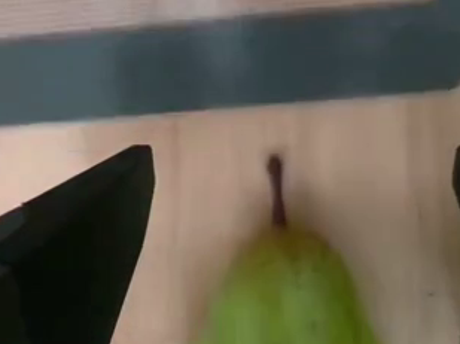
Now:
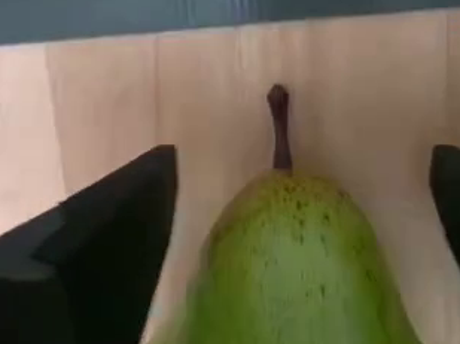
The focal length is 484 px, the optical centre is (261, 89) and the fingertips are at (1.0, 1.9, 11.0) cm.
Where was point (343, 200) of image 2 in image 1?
[328, 254]
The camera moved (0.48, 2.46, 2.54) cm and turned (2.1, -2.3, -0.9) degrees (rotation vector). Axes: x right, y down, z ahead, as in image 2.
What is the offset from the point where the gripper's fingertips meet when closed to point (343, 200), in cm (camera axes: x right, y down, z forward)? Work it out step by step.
Same point in image 1: (328, 254)
Lens distortion: small
Without the rotation = (328, 254) rotated by (-2.1, 2.3, 0.9) degrees = (346, 276)
Shift in y = 276 - 200 = 76 px
Pixels from centre = 276 - 89 = 187 px
Depth = (focal length * move down - pixels from centre * move ahead) / shift = (484 * 2.46 - 187 * 2.54) / 76 = (1190.64 - 474.98) / 76 = 715.66 / 76 = 9.4 cm
Right of the camera = (x - centre x) * depth / focal length = (343 - 261) * 9.4 / 484 = 1.6 cm
Down from the camera = (y - centre y) * depth / focal length = (200 - 89) * 9.4 / 484 = 2.2 cm
From the fingertips = (right, down, depth) - fingertips = (1.6, 2.2, 9.4) - (1.0, 1.9, 11.0) = (0.6, 0.3, -1.6) cm
Between the fingers? yes
